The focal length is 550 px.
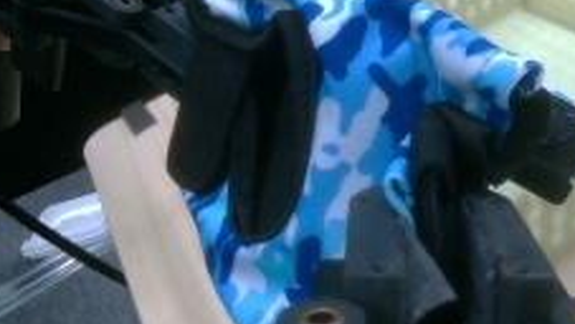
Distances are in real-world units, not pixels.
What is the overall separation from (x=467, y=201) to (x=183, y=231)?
12.08 inches

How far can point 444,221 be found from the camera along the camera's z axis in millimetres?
83

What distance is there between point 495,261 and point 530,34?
0.383m

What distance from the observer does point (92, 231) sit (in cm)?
136.9

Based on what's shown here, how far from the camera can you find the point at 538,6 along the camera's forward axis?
413 mm

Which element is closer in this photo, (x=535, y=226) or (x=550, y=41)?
(x=535, y=226)

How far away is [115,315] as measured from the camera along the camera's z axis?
1204 mm

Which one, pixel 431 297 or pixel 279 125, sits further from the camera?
pixel 279 125

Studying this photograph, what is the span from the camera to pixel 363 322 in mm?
63

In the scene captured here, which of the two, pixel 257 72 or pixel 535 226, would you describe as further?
pixel 535 226

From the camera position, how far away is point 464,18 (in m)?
0.411

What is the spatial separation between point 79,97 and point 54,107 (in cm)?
5.9

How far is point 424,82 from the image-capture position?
0.095m

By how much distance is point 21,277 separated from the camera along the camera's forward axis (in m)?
1.388

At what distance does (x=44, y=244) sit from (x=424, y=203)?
4.789ft

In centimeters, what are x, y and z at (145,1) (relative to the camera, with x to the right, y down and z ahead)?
(-4.8, -5.6, 20.7)

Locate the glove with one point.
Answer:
(345,105)

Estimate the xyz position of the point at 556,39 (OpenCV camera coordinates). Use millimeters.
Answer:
(198, -91, 385)
